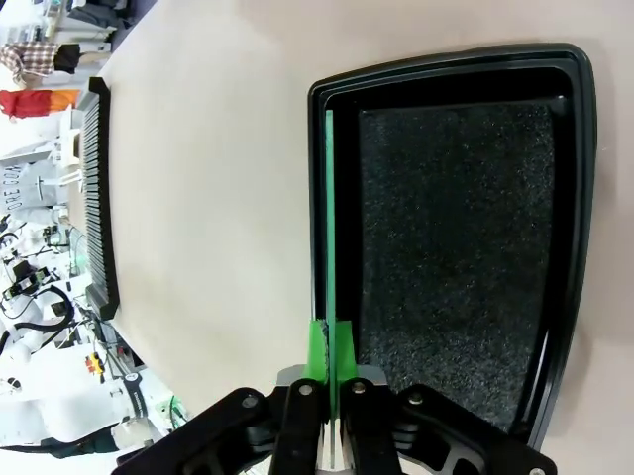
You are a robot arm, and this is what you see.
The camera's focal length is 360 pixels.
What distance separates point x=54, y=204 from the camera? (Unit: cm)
Roughly 237 centimeters.
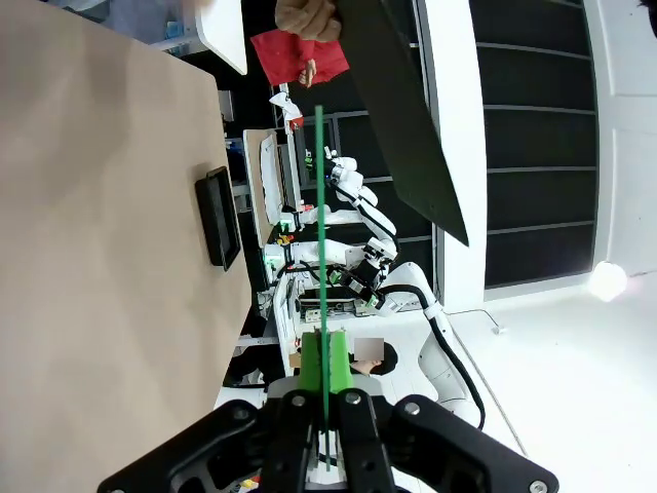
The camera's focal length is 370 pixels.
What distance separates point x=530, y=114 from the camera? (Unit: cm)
Roughly 432 centimeters.
